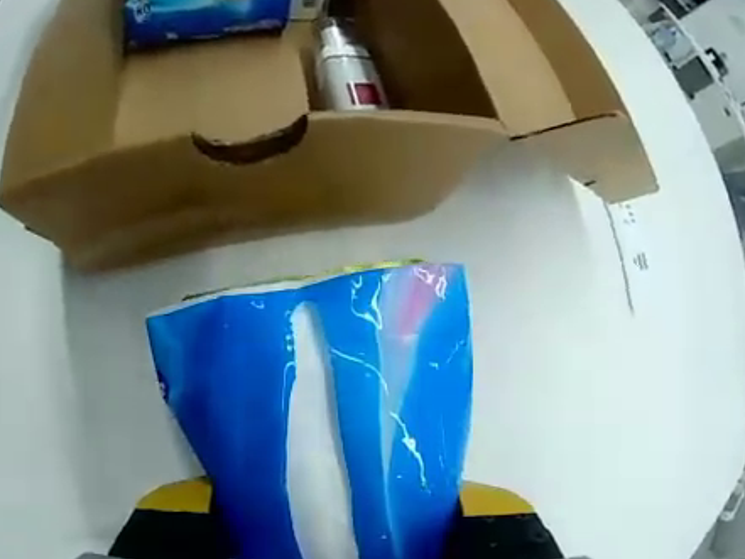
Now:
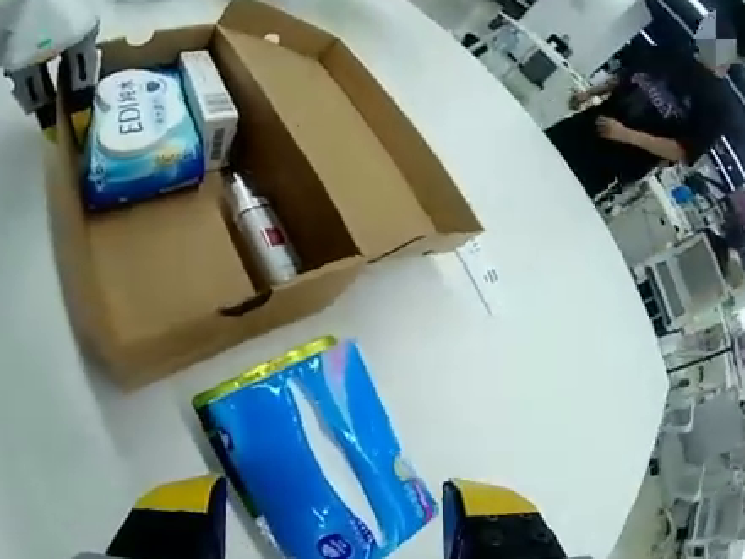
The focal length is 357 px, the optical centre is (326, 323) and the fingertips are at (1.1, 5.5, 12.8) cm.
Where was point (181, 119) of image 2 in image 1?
out of view
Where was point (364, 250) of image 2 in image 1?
[503, 117]
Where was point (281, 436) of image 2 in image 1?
[253, 396]
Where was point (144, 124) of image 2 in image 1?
out of view
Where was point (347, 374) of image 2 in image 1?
[430, 318]
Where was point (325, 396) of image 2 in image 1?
[367, 350]
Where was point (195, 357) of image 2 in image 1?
[189, 235]
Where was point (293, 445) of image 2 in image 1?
[264, 414]
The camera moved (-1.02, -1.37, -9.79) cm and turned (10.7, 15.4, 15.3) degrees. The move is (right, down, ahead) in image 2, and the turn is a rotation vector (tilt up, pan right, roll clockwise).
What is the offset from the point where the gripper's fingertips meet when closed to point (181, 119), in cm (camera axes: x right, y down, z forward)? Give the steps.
In image 1: out of view, so can't triangulate
Depth ≈ 22.8 cm
Right of the camera ≈ -11.3 cm
Down from the camera ≈ -15.9 cm
Offset = (right, down, depth) − fingertips = (-11.3, -15.9, 22.8) − (1.1, 5.5, 12.8) = (-12.4, -21.4, 10.0) cm
Would closing now pinch that exact spot? no
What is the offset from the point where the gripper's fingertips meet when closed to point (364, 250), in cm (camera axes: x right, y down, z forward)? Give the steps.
In image 1: (503, 117)
Lens distortion: too large to triangulate
Depth ≈ 21.1 cm
Right of the camera = (x − centre x) × depth ÷ focal length = (364 − 326) × 21.1 ÷ 357 = 2.2 cm
Down from the camera = (y − centre y) × depth ÷ focal length = (250 − 323) × 21.1 ÷ 357 = -4.3 cm
Offset = (right, down, depth) − fingertips = (2.2, -4.3, 21.1) − (1.1, 5.5, 12.8) = (1.1, -9.8, 8.3) cm
Would closing now pinch that exact spot? no
